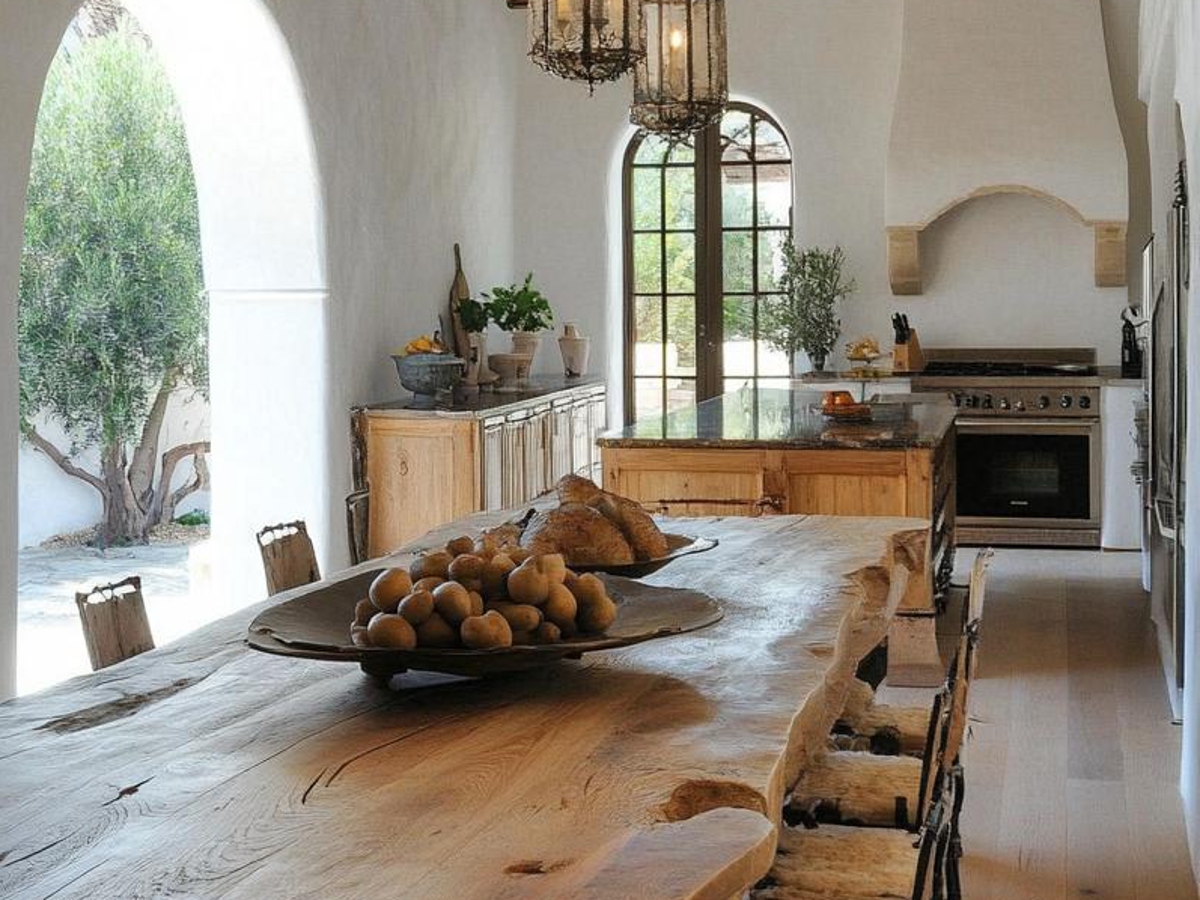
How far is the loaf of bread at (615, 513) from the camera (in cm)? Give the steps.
Endpoints: (564, 478), (667, 553)
True size ≈ 24.5 cm
Apparent size = √((667 - 564)² + (553 - 478)²) = 127 px
Focal length ≈ 1780 px
Depth = focal length × true size / apparent size = 1780 × 24.5 / 127 = 343.4 cm
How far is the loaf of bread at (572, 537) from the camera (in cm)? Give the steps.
Endpoints: (525, 529), (633, 563)
True size ≈ 21.0 cm
Apparent size = √((633 - 525)² + (563 - 529)²) = 113 px
Depth = focal length × true size / apparent size = 1780 × 21.0 / 113 = 330.8 cm
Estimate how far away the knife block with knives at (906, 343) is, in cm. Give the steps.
Endpoints: (903, 313), (903, 374)
True size ≈ 33.7 cm
Apparent size = 374 - 313 = 61 px
Depth = focal length × true size / apparent size = 1780 × 33.7 / 61 = 983.4 cm
